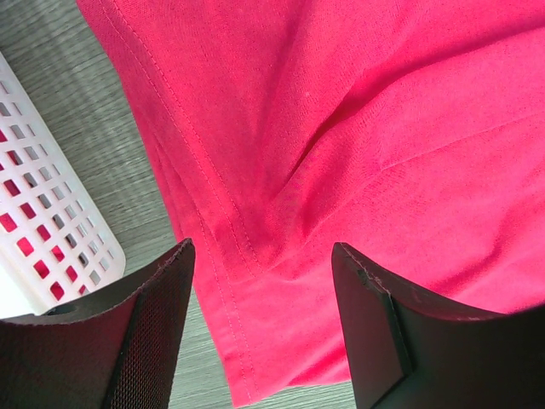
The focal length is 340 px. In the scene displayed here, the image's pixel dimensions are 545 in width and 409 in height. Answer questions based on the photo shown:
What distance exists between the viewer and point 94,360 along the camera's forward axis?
62 mm

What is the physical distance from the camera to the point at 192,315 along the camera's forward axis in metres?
0.23

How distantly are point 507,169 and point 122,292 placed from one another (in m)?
0.19

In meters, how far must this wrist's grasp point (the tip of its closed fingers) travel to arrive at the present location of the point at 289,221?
0.04

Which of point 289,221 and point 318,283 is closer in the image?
point 289,221

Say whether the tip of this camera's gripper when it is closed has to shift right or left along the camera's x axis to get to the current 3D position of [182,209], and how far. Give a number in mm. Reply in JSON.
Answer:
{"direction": "left", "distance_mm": 49}

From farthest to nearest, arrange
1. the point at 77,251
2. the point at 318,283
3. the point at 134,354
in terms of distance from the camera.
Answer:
the point at 318,283
the point at 77,251
the point at 134,354

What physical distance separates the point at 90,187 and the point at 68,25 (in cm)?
8.5

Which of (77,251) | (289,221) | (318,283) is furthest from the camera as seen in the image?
(318,283)

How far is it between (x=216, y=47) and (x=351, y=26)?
0.209ft

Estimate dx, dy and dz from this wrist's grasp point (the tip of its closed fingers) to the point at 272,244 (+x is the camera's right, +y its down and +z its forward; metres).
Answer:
(0.003, 0.004, 0.044)

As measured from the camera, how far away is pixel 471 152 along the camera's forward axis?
6.77 inches

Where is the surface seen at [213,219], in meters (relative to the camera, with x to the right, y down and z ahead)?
(-0.034, 0.007, 0.191)

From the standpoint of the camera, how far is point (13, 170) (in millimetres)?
133

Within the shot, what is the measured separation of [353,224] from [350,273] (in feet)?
0.25

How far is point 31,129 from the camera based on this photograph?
0.16 meters

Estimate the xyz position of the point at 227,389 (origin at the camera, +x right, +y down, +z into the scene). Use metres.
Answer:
(-0.035, 0.140, 0.253)

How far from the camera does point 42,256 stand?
0.13 meters

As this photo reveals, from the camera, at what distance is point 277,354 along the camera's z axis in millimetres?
228

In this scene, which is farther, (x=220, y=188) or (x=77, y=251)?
(x=220, y=188)

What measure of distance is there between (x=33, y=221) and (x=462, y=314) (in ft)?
0.49

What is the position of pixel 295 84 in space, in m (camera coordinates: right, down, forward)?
(0.011, -0.057, 0.157)

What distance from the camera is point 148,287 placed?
0.301 feet

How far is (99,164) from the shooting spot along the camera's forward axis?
0.622 feet

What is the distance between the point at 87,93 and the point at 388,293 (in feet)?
0.58

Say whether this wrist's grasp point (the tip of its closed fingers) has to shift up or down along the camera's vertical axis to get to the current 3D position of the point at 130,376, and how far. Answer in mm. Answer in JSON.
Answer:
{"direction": "down", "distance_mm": 22}

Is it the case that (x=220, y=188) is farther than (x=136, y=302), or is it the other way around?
(x=220, y=188)
